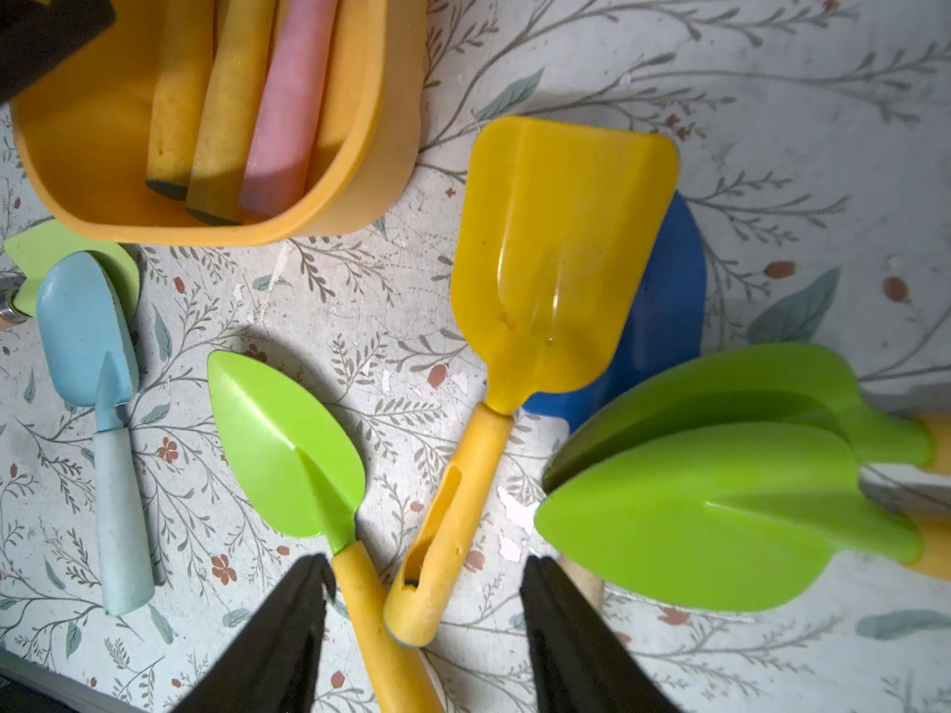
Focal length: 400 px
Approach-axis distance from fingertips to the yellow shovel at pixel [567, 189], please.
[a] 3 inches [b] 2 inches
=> a
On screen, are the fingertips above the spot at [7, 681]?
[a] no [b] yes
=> b
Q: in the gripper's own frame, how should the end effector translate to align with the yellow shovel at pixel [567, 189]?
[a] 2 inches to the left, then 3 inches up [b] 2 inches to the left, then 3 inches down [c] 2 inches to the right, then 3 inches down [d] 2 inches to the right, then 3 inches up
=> d
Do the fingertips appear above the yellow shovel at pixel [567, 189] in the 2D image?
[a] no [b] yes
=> a
